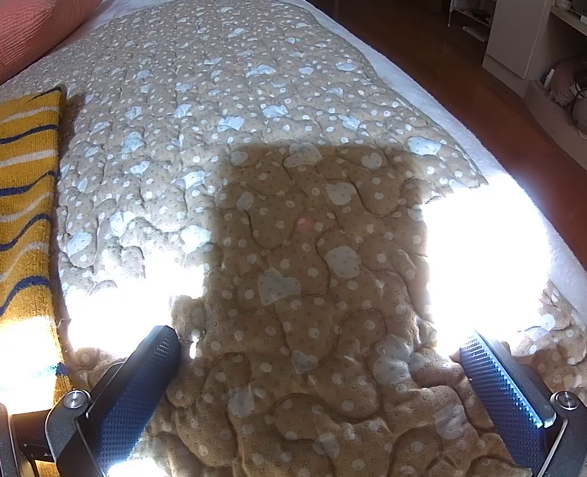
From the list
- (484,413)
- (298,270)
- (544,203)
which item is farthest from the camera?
(544,203)

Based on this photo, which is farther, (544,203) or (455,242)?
(544,203)

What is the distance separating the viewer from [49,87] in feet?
0.875

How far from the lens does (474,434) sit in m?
0.082

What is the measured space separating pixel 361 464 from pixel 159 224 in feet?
0.383

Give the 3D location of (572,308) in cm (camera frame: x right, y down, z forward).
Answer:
(11.3, 3.0, 10.2)

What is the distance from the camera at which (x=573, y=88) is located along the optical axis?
2.816 ft

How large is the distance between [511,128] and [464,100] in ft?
0.723

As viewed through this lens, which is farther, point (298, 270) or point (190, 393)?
point (298, 270)

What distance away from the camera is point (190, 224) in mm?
133

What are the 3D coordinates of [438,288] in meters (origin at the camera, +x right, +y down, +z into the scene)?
(0.051, 0.018, 0.111)

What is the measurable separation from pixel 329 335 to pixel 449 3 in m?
2.362

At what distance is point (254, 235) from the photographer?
0.128m

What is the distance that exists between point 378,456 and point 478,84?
59.92 inches

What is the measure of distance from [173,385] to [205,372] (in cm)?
1.2

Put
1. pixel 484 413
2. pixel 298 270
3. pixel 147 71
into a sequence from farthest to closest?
pixel 147 71 > pixel 298 270 > pixel 484 413

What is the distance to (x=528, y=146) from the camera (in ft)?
3.043

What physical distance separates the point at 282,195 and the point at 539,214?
12.4 centimetres

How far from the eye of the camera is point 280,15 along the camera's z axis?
28.7cm

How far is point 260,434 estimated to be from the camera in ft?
0.291

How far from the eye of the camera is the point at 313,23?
10.53 inches

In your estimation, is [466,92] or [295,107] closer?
[295,107]

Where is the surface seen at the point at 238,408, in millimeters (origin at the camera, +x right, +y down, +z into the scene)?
(-18, 52, 94)
